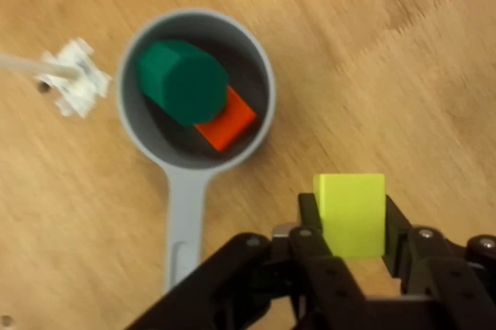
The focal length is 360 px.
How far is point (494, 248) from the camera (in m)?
0.115
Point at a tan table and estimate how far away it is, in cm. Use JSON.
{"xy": [428, 122], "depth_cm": 24.6}
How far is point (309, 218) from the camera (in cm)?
14.1
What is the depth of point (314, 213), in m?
0.146
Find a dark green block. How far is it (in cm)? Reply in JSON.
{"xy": [185, 82], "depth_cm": 18.2}
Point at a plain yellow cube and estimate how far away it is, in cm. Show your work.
Pixel: (352, 216)
Edges: (349, 173), (349, 258)
Size in pixels = 258 - 173 = 85 px
Actual size: about 3.6 cm
Distance from the camera = focal length * actual size / size in pixels = 360 * 3.6 / 85 = 15.2 cm
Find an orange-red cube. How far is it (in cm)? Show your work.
Pixel: (228, 122)
Edges: (206, 139), (245, 102)
Size in pixels = sqrt((245 - 206)^2 + (139 - 102)^2) = 54 px
Actual size: about 3.3 cm
Distance from the camera = focal length * actual size / size in pixels = 360 * 3.3 / 54 = 22.0 cm
